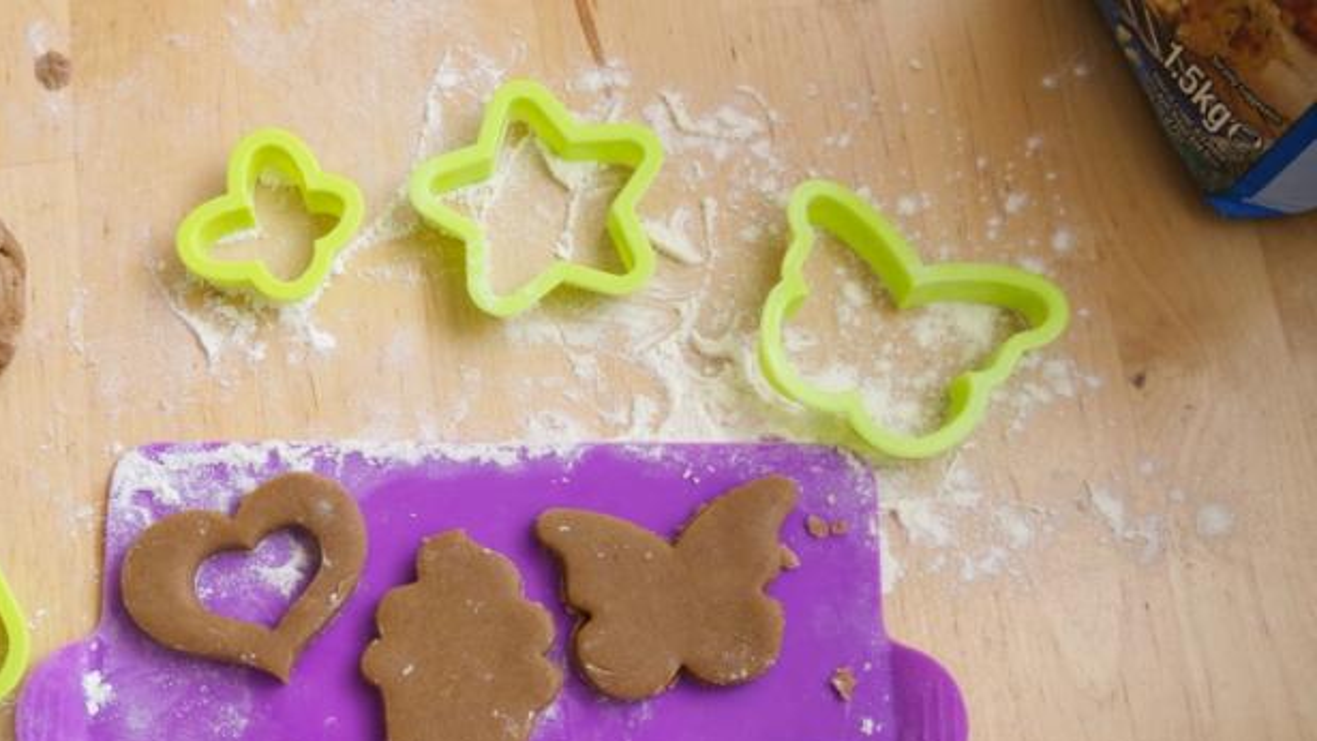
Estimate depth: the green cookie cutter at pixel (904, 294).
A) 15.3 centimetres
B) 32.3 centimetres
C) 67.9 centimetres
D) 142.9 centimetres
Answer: C
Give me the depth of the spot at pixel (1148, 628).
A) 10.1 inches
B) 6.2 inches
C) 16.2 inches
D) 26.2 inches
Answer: D
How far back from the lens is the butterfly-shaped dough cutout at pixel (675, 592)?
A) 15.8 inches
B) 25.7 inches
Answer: B
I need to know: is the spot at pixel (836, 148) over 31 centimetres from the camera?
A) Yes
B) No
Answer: A
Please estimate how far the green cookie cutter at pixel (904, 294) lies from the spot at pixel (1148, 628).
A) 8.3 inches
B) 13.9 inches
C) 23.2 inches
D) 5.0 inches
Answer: D
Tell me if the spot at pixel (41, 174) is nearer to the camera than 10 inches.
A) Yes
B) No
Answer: B
